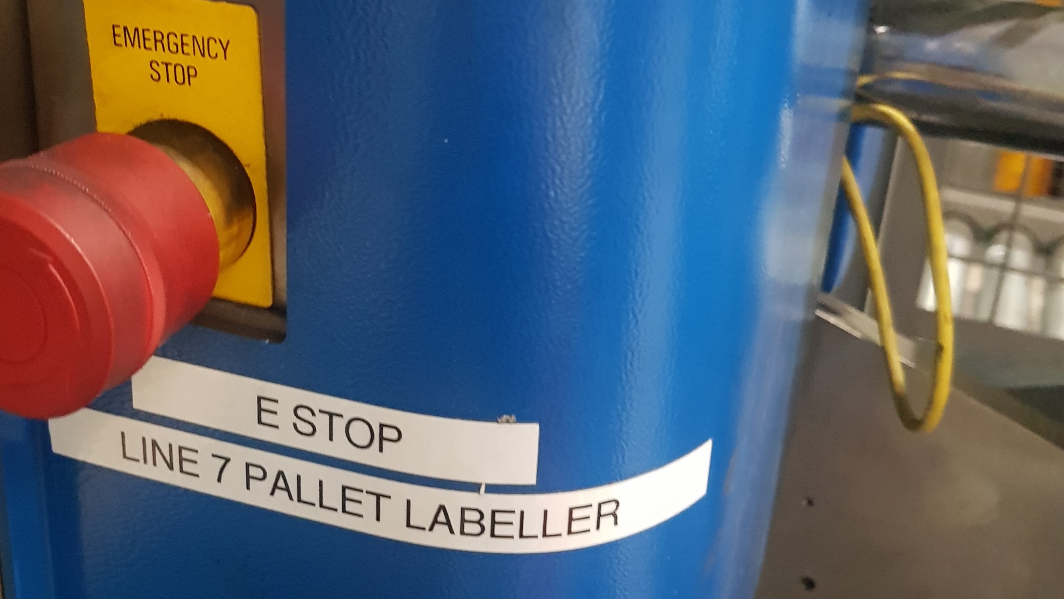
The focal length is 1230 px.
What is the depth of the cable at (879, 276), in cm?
33.0
